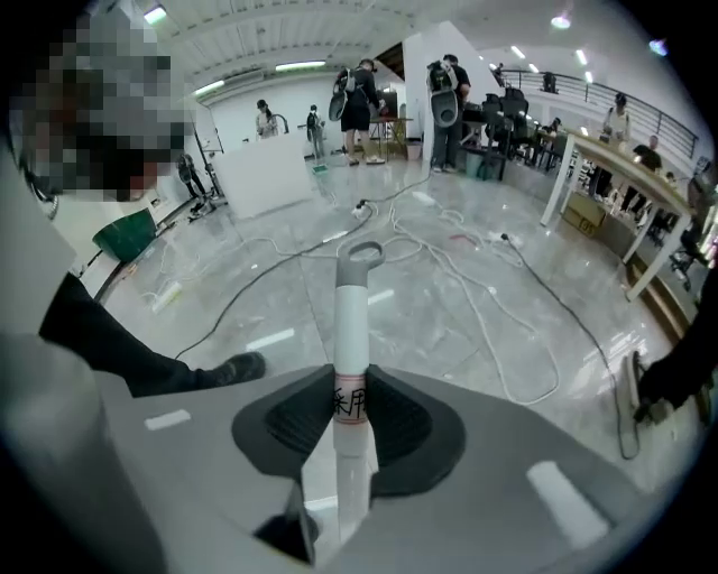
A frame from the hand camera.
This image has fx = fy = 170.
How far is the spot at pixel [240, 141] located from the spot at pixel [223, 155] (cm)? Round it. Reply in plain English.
Close to 449 cm.
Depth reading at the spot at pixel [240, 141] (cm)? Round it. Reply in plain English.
341 cm from the camera.
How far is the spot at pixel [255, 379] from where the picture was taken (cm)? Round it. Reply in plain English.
About 40 cm.
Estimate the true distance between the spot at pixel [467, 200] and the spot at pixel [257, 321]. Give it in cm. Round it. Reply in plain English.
It's about 164 cm.
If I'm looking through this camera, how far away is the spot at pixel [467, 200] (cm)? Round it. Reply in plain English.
Around 117 cm.
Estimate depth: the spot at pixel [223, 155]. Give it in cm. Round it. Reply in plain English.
Its depth is about 93 cm.
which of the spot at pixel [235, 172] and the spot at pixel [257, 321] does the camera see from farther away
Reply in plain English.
The spot at pixel [235, 172] lies farther out.
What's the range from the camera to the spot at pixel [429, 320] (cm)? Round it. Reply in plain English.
The spot at pixel [429, 320] sits about 51 cm away.
